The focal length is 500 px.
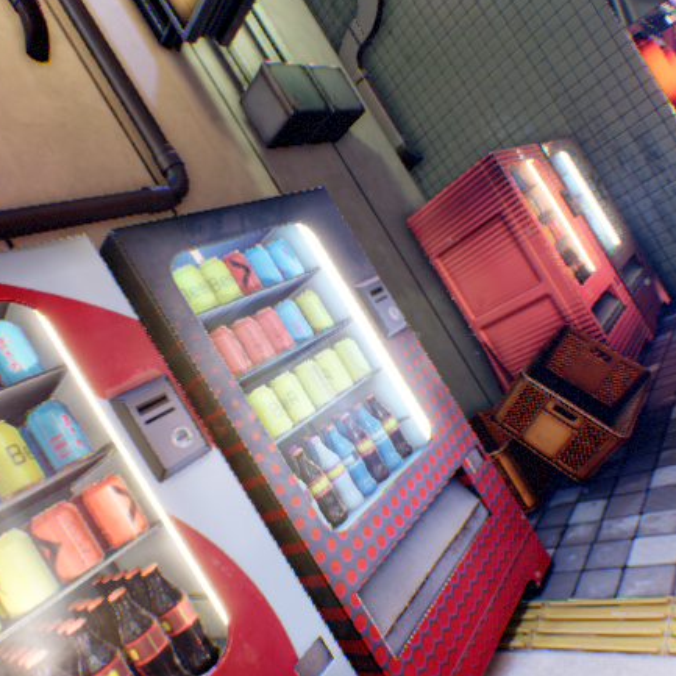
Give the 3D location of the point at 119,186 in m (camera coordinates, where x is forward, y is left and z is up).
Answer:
(2.80, 1.22, 0.84)

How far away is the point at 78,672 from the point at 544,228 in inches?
170

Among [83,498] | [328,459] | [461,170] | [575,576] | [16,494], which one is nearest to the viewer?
[16,494]

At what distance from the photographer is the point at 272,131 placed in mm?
3673

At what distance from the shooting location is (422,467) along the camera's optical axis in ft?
6.64

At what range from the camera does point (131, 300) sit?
1.65m

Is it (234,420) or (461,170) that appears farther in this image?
(461,170)

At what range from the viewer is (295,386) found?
6.37 feet

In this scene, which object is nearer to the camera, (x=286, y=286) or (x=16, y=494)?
(x=16, y=494)

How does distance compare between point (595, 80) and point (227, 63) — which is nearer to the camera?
point (227, 63)

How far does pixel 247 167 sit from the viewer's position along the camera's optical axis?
3.54 metres

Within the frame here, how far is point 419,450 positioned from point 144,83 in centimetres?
285

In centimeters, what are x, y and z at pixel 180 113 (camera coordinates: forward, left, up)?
(334, 104, 147)

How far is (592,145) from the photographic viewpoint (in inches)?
218

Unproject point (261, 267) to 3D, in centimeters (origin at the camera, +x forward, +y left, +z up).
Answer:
(215, 33, 29)

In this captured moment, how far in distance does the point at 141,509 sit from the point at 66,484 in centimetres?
47

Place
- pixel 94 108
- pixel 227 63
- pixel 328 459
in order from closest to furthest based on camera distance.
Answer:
pixel 328 459, pixel 94 108, pixel 227 63

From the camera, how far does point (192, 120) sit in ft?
11.1

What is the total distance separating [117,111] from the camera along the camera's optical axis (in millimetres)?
3018

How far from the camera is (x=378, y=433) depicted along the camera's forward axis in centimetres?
218

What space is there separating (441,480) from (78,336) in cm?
147

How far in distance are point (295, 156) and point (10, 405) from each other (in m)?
3.03

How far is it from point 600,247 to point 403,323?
3.28 m
